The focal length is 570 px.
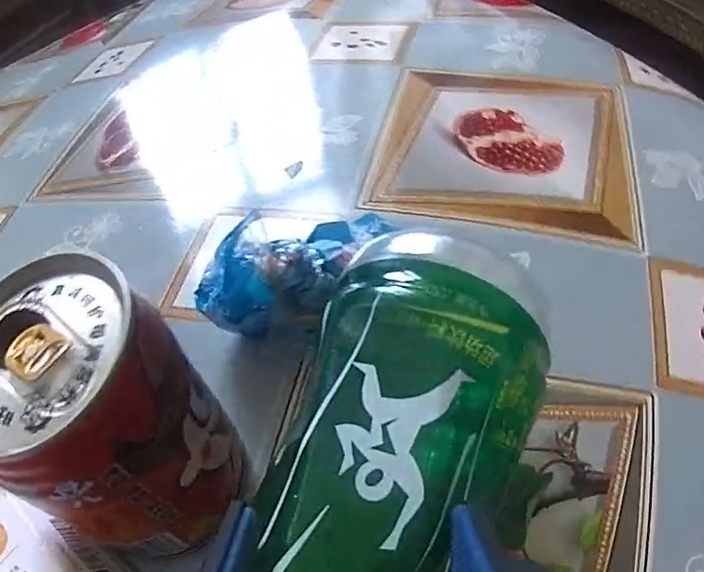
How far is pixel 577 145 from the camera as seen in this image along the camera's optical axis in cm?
27.4

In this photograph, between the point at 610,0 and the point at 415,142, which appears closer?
the point at 415,142

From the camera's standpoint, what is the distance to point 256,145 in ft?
0.983

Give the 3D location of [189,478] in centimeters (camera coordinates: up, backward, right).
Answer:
(-5.1, -14.3, -4.5)

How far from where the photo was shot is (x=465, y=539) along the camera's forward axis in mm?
99

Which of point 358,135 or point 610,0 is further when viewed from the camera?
point 610,0

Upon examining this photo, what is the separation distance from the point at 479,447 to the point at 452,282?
0.041 meters

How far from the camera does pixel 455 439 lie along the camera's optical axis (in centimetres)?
12.0

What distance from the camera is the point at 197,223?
265mm

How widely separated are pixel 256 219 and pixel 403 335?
0.482 ft

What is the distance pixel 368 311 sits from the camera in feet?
0.456

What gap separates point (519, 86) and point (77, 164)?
269 mm

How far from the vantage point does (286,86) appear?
1.103 ft

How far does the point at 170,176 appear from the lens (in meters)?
0.293

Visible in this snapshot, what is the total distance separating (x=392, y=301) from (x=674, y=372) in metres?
0.128

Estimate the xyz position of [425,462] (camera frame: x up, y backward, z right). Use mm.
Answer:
(-37, -116, 16)

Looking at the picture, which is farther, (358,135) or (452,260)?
(358,135)

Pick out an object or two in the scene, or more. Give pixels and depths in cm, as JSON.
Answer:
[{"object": "opened red can", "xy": [90, 409], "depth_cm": 10.7}, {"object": "green bottle", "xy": [391, 480], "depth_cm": 11.3}, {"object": "crumpled blue wrapper", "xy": [275, 273], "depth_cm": 17.8}, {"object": "table", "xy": [696, 199], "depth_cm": 24.5}]
